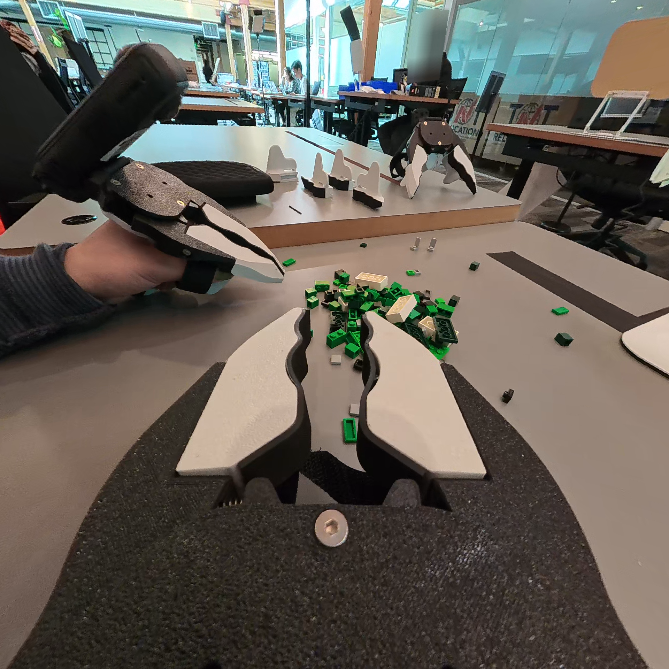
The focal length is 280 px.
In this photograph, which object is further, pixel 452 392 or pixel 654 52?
pixel 654 52

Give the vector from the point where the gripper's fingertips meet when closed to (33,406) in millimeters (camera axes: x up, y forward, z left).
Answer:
(-57, 41, 198)

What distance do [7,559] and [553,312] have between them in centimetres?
43.8

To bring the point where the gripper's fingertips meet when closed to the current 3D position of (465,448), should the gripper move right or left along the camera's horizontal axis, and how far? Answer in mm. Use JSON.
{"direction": "right", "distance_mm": 31}

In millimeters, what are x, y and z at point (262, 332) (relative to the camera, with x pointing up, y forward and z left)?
(1, 108, 28)

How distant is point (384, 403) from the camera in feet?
0.259

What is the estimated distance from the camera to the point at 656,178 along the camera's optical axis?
0.244 m

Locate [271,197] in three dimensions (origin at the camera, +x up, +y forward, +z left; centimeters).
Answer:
(22.3, 45.7, 10.2)

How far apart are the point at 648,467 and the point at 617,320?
18.7cm

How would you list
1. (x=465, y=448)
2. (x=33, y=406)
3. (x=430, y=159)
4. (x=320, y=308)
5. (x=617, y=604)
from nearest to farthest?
(x=465, y=448) → (x=617, y=604) → (x=33, y=406) → (x=320, y=308) → (x=430, y=159)

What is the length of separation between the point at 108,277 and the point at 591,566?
0.965ft

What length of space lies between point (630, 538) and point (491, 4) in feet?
19.318

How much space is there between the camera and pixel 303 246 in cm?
39.2

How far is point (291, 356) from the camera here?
0.314 ft

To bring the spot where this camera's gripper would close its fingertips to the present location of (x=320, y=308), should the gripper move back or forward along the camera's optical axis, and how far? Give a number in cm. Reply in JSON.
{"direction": "forward", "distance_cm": 14.1}

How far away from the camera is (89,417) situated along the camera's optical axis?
0.180 m

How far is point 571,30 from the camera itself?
298.8 cm

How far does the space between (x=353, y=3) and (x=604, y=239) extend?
580.6 cm

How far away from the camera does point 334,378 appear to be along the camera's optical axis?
21.6 centimetres

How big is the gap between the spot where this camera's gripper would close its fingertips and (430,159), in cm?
60.0

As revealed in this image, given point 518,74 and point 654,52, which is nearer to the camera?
point 654,52

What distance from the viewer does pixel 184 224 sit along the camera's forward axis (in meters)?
0.220

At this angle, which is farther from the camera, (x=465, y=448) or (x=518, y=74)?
(x=518, y=74)

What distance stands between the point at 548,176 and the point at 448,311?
247.2 cm

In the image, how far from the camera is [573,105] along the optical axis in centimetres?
317.3

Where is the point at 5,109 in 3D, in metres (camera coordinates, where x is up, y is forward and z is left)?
(0.591, 0.736, 0.864)

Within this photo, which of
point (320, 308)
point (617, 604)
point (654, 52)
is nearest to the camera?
point (617, 604)
